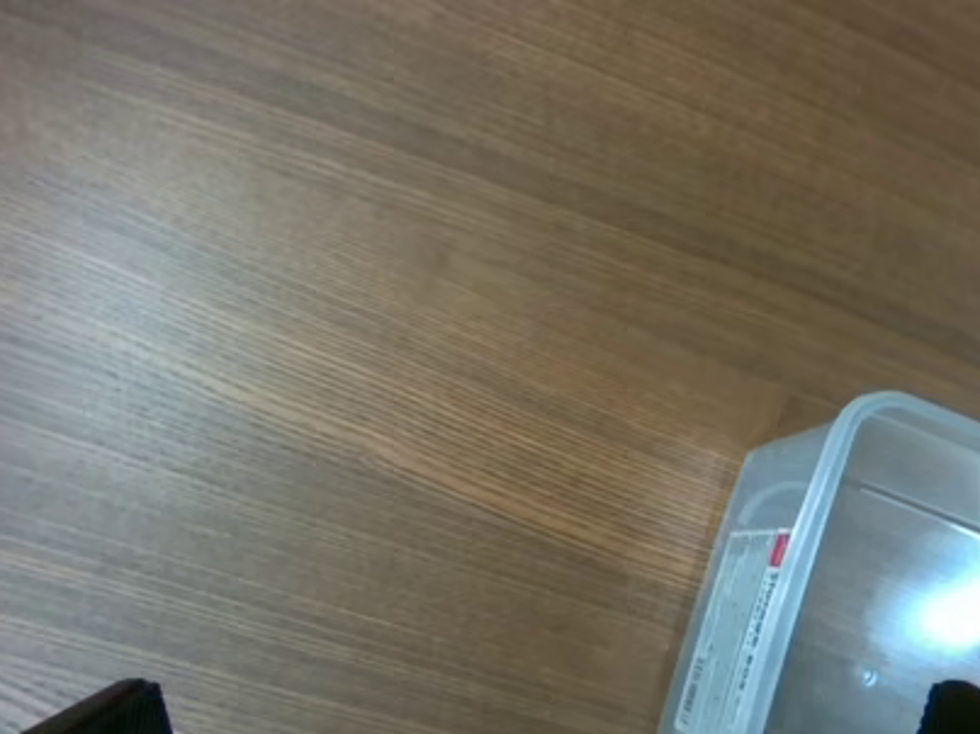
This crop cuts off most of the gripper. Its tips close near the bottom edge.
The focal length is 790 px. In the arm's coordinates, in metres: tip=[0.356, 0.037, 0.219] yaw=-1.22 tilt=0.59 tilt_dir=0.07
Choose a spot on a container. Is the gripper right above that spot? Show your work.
Container: pixel (935, 555)
Where the gripper would land: (444, 582)
Offset right in the image ~ 0.226 m
Offset up in the image ~ 0.012 m
Image right, in the arm's axes = (cos(yaw), sin(yaw)) = (cos(-1.22), sin(-1.22)) = (0.344, -0.939)
Image up, in the arm's axes = (-sin(yaw), cos(yaw)) = (0.939, 0.344)
Move = offset right * image right + offset up * image up = 0.226 * (0.344, -0.939) + 0.012 * (0.939, 0.344) = (0.089, -0.208) m
Target = tip + move = (0.356, 0.037) + (0.089, -0.208) = (0.445, -0.171) m
Length of the move = sqrt(0.089**2 + (-0.208)**2) = 0.226 m
Lined up (within 0.02 m)? 0.226 >= 0.02, so no
